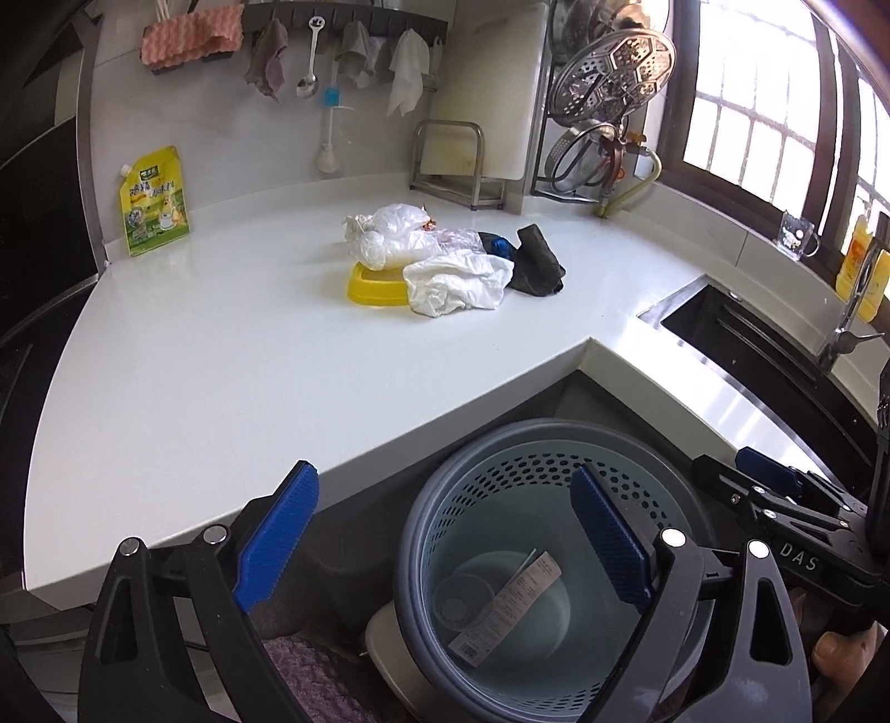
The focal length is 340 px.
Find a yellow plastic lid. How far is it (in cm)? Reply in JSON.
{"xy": [384, 287], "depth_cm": 27.9}
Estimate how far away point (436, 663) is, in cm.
14.3
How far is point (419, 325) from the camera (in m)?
0.267
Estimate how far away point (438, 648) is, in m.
0.150
